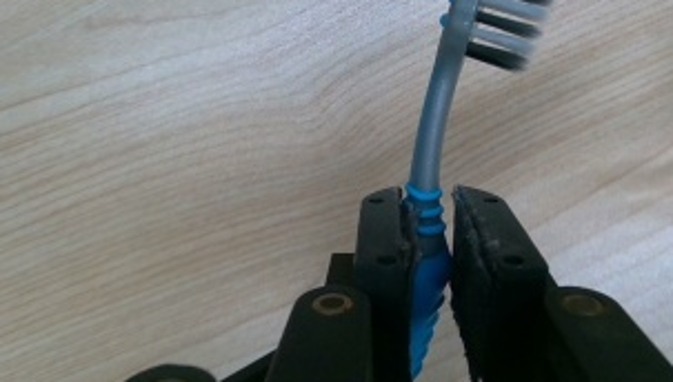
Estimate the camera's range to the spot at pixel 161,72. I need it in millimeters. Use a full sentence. Measured from the camera, the spot at pixel 161,72 is 147 mm away.
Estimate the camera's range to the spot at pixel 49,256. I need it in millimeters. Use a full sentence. Measured from the camera, the spot at pixel 49,256 is 152 mm away.
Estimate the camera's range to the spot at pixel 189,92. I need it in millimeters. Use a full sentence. Measured from the camera, the spot at pixel 189,92 is 146 mm away.
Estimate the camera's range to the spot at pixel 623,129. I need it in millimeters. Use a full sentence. Measured from the camera, the spot at pixel 623,129 is 132 mm away.
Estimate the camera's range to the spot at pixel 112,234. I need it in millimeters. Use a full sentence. Measured from the camera, the spot at pixel 112,234 is 150 mm away.
